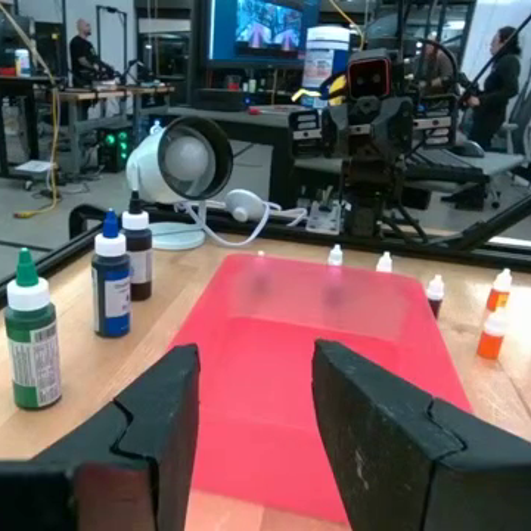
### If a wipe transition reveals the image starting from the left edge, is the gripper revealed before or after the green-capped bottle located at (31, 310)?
after

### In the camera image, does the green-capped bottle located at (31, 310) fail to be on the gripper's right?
yes

